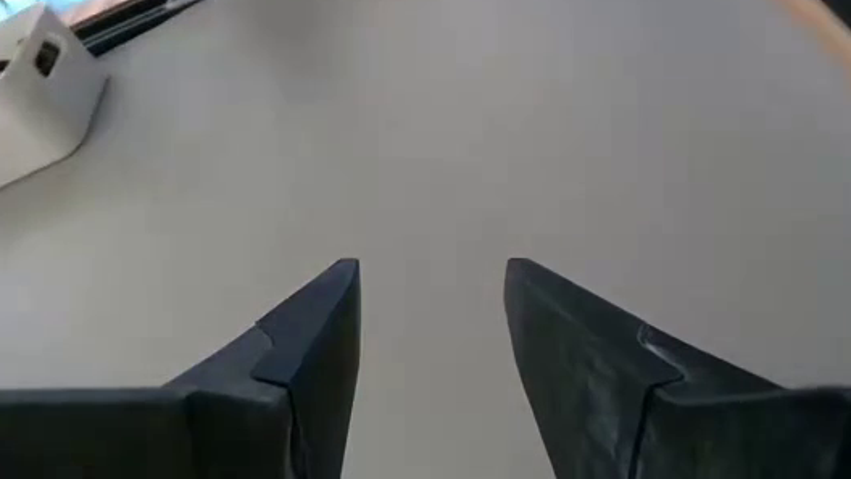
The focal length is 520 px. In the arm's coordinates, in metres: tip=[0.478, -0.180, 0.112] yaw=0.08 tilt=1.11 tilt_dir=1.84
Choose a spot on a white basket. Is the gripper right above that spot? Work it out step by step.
White basket: pixel (36, 107)
Going straight down, the gripper lands at: (521, 435)
Offset right in the picture ~ -0.328 m
Offset up in the picture ~ 0.267 m
Picture right, in the arm's axes = (cos(yaw), sin(yaw)) = (cos(0.08), sin(0.08)) = (0.997, 0.080)
Picture up, in the arm's axes = (-sin(yaw), cos(yaw)) = (-0.080, 0.997)
Move = offset right * picture right + offset up * picture up = -0.328 * (0.997, 0.080) + 0.267 * (-0.080, 0.997) = (-0.348, 0.240) m
New position = tip + move = (0.478, -0.180) + (-0.348, 0.240) = (0.130, 0.060) m
Distance to move = sqrt((-0.348)**2 + 0.240**2) = 0.423 m
Lined up (within 0.02 m)? 0.423 >= 0.02, so no
